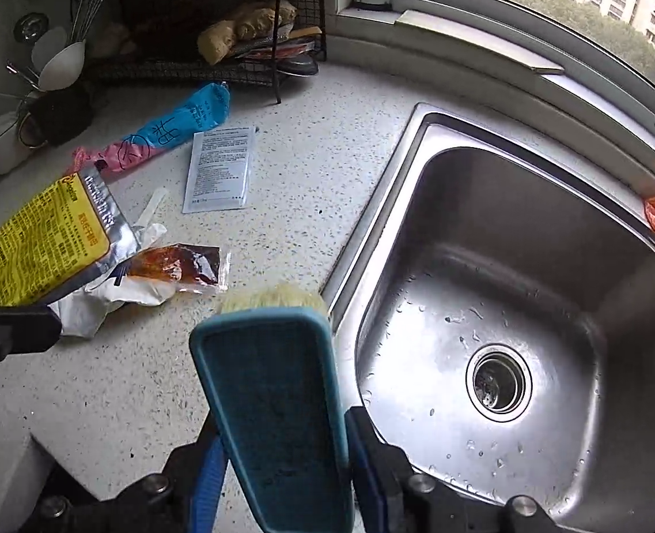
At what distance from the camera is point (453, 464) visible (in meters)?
0.36

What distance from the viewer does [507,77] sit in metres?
0.38

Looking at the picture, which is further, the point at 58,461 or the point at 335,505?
the point at 58,461

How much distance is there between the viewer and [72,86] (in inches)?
12.70

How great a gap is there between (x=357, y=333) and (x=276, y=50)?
0.33 metres

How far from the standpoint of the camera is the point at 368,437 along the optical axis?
0.09m

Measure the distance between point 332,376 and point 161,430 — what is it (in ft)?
0.57

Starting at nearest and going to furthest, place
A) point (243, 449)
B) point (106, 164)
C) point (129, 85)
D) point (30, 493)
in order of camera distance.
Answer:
point (243, 449), point (30, 493), point (106, 164), point (129, 85)

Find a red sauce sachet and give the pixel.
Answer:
(176, 267)

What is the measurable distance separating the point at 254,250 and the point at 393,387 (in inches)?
9.71

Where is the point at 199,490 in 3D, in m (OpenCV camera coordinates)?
(-0.028, 0.050, 0.064)

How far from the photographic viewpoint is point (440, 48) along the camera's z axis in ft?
1.29

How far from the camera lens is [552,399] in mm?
400

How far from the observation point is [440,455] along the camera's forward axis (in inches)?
14.23

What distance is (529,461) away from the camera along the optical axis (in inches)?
13.93

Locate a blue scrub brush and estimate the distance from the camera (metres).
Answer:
(274, 423), 0.090 metres

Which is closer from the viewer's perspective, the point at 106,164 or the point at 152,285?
the point at 152,285

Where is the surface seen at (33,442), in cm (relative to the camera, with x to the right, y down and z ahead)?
(-23.3, 13.0, 17.9)

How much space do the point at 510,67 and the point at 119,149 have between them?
479 mm

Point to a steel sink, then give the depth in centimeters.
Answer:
[504,291], 48.2 centimeters

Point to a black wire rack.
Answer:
(216, 25)

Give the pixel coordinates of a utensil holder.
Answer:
(55,100)
